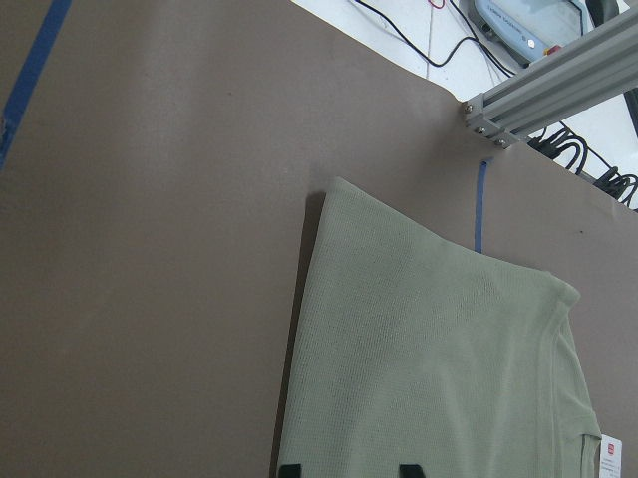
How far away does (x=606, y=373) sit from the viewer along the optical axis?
0.531 meters

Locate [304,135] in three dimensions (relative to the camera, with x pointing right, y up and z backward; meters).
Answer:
(-0.012, 0.087, -0.381)

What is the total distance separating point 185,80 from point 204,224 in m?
0.108

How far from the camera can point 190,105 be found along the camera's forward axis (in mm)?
332

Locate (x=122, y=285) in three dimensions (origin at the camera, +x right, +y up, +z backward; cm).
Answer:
(-12.0, -2.7, -28.2)

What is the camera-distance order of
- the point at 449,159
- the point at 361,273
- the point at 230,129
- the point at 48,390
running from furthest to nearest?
1. the point at 449,159
2. the point at 361,273
3. the point at 230,129
4. the point at 48,390

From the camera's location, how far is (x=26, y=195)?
0.265 m

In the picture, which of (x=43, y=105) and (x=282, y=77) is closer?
(x=43, y=105)

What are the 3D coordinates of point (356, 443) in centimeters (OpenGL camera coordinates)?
(2.7, -14.9, -34.1)

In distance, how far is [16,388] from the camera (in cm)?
24.3

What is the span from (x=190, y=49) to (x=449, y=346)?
323 millimetres

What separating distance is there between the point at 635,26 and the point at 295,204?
29.6 cm

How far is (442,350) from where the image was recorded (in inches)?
16.05

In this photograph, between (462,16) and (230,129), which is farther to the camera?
(462,16)

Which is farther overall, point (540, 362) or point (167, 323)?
point (540, 362)

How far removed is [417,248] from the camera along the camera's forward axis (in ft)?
1.364

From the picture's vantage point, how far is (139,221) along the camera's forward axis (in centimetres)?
29.5

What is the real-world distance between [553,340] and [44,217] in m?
0.482

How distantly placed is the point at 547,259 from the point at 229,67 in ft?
1.307

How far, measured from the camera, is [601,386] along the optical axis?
0.521 meters

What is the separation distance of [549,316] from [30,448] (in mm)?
476

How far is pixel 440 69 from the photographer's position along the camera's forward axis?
0.671 meters

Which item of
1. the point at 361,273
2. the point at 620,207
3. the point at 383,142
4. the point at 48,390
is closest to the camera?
the point at 48,390
